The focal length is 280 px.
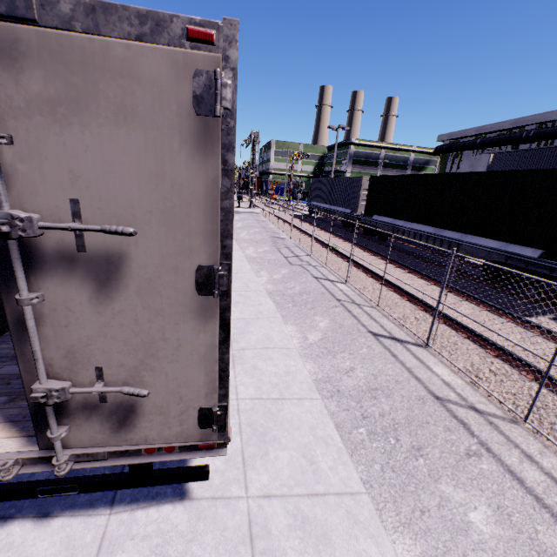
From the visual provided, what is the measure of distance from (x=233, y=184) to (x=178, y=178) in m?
0.31

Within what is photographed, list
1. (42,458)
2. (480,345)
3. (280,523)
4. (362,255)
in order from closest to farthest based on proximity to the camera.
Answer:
(42,458) → (280,523) → (480,345) → (362,255)

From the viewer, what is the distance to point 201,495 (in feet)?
9.04

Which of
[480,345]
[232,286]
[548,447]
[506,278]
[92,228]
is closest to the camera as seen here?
[92,228]

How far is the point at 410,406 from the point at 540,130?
1214 inches

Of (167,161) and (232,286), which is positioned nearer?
(167,161)

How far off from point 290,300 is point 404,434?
5267 mm

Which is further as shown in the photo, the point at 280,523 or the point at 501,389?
the point at 501,389

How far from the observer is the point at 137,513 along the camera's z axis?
2.57m

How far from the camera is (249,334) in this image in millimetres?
5781

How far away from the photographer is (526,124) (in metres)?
24.9

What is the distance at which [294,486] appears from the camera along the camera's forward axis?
291 cm

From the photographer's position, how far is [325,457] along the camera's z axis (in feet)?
10.7

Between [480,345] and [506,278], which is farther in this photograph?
[506,278]

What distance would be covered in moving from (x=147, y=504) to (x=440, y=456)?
359 cm

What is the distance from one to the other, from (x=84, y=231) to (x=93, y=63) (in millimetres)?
847

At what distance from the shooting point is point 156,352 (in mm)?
1908

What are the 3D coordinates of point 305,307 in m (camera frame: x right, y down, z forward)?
(0.80, 0.87, 8.34)

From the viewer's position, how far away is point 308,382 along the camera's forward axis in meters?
4.49

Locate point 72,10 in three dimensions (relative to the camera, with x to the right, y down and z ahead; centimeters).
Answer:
(-95, -124, 129)

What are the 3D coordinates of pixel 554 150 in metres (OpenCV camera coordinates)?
(16.42, -7.63, 16.55)

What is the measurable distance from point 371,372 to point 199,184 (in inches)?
196

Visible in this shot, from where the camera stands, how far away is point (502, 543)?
8.89 feet
